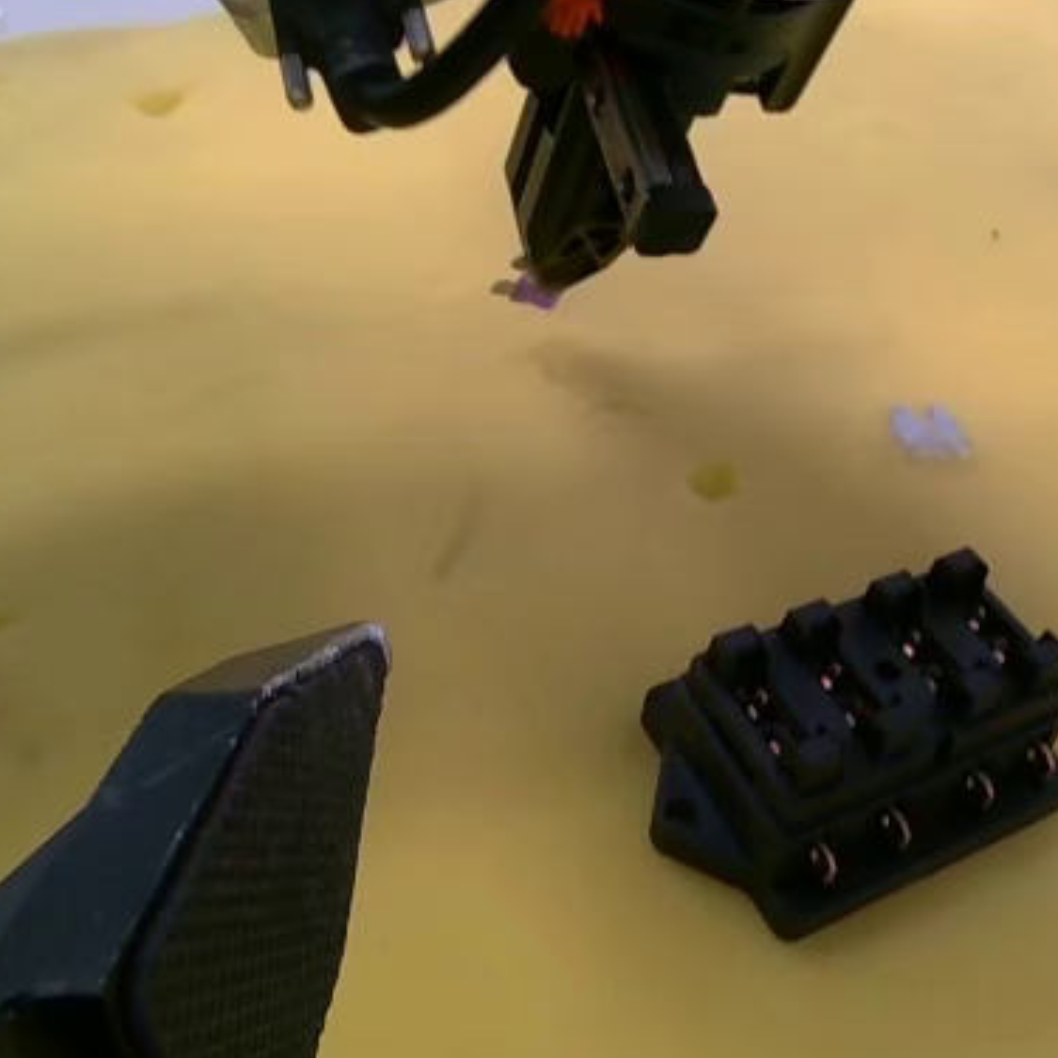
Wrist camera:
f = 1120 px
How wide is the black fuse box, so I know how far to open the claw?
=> 2.0 in
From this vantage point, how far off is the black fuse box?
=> 7.2 in
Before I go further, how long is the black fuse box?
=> 3.1 in
